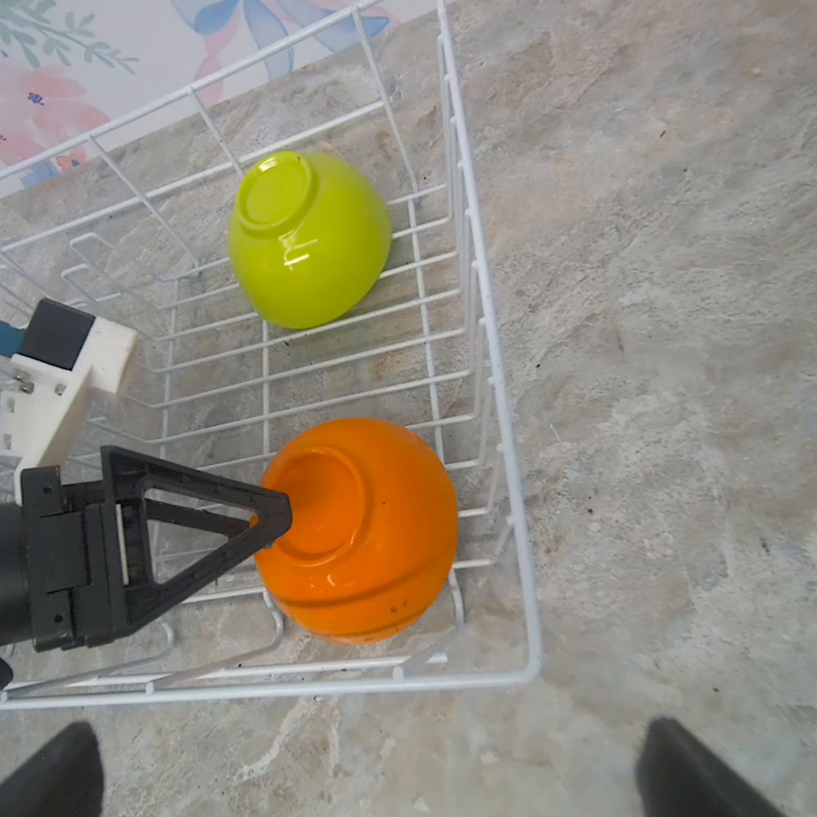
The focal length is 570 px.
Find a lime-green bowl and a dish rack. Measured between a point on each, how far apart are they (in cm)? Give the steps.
Lime-green bowl: at (310, 228), depth ≈ 33.2 cm
Dish rack: at (231, 382), depth ≈ 41.6 cm
Gap in the image plane ≈ 10.2 cm
Depth gap = 41.6 − 33.2 = 8.4 cm
Straight-line distance = √(gap in the image plane² + depth gap²) = √(10.2² + 8.4²) = 13.2 cm
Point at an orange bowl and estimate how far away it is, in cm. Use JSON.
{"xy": [355, 572], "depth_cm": 25.2}
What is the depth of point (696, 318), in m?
0.310
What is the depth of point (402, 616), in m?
0.262
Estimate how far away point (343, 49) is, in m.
0.491
